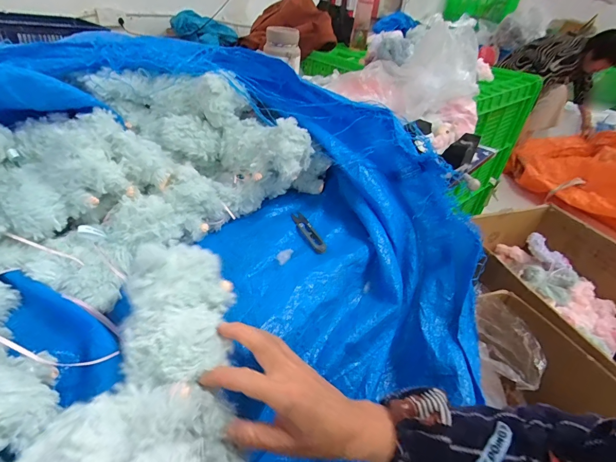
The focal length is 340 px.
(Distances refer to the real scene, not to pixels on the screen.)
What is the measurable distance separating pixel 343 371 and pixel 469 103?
750mm

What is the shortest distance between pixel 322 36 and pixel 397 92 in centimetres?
52.2

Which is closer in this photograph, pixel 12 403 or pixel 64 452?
pixel 64 452

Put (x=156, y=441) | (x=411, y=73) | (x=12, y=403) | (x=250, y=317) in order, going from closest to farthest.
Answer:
1. (x=156, y=441)
2. (x=12, y=403)
3. (x=250, y=317)
4. (x=411, y=73)

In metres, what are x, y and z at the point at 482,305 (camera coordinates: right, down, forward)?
(0.415, 0.178, 0.813)

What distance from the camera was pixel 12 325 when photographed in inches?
13.86

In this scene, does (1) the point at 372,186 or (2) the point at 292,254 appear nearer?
(2) the point at 292,254

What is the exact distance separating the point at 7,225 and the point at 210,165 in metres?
0.260

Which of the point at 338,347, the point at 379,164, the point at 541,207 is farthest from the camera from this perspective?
the point at 541,207

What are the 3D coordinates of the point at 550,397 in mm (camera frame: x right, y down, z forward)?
(530, 365, 749)

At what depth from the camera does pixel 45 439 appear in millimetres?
240

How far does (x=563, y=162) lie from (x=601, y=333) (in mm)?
1471

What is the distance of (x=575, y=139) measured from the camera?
86.40 inches

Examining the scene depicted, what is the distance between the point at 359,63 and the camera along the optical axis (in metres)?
1.099

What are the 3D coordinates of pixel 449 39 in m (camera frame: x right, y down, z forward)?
(0.329, -0.448, 0.801)

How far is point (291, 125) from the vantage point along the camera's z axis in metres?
0.498

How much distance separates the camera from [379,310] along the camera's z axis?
0.465 metres

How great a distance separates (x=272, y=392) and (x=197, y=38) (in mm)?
2256

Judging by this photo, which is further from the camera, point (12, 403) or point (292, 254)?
point (292, 254)

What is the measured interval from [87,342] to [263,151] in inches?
12.39

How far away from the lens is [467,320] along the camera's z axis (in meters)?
0.520

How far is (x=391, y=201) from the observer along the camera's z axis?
538mm

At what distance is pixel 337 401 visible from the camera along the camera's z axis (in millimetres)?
304
